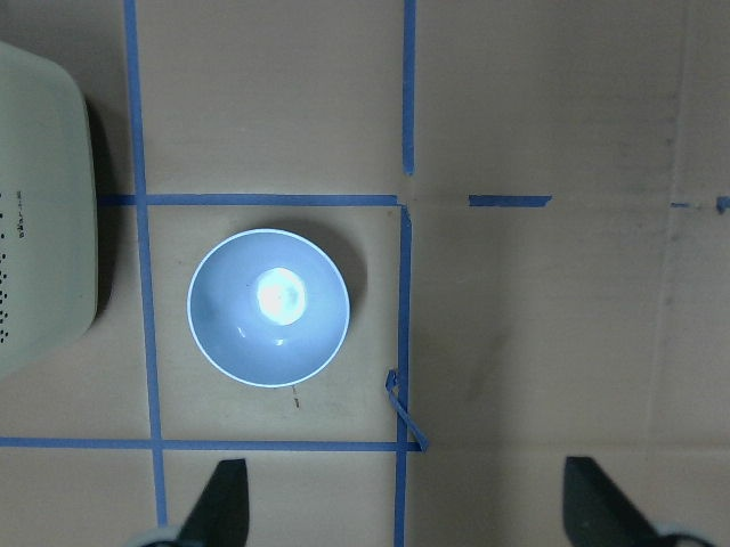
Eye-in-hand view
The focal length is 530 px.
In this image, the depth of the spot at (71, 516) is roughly 53.0 cm.
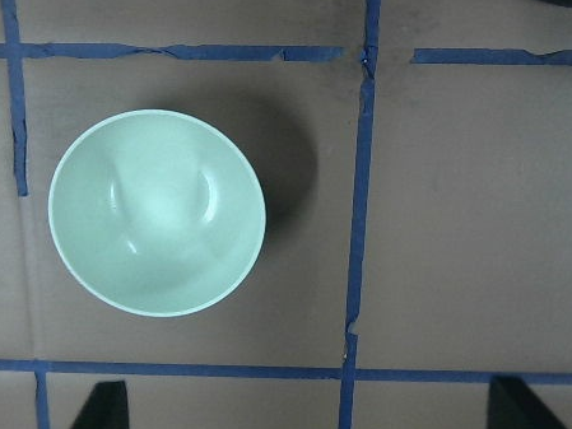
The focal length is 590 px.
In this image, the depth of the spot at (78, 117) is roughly 39.6 cm.
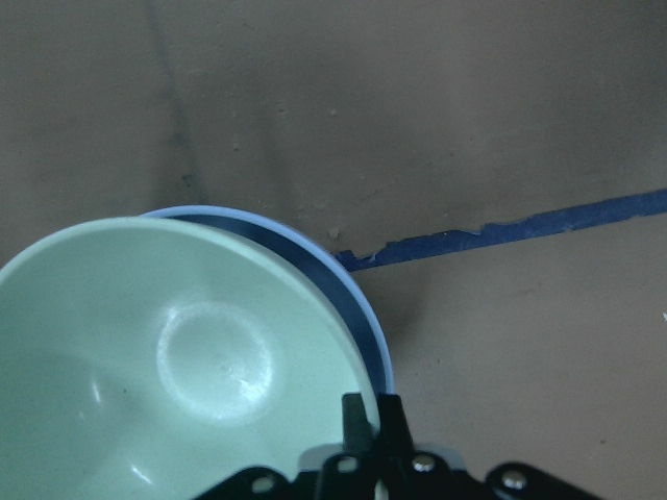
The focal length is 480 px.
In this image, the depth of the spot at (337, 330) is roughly 14.4 cm.
